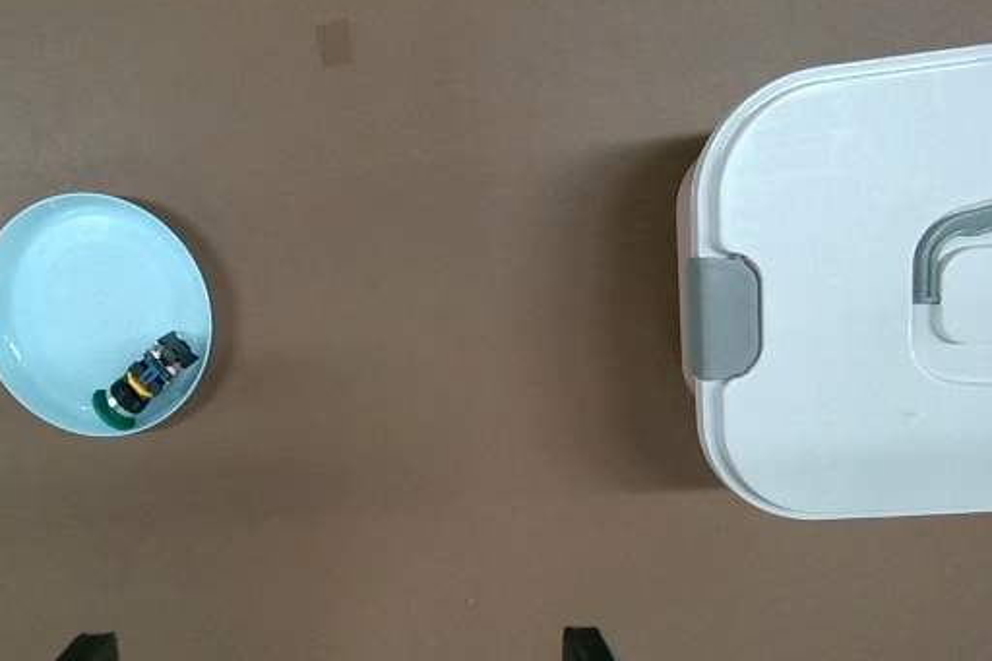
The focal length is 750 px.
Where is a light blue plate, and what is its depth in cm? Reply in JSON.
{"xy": [88, 278], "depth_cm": 57.3}
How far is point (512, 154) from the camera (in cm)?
52.9
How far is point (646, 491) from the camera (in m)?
0.569
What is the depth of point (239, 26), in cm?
52.8
